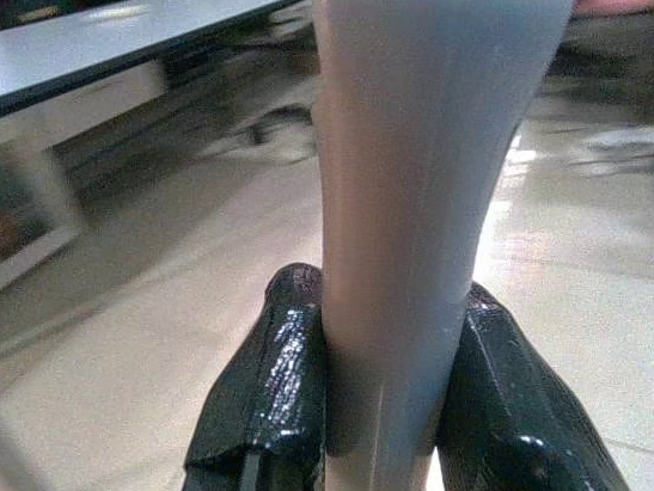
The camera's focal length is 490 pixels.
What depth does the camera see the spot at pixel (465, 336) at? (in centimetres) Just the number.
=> 7.1
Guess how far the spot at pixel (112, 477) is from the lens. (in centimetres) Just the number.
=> 88.5
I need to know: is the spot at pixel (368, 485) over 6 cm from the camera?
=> yes
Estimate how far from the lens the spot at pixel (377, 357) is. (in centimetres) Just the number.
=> 6.5
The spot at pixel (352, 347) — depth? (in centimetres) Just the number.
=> 6.6
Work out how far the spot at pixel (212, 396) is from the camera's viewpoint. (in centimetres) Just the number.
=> 6.7
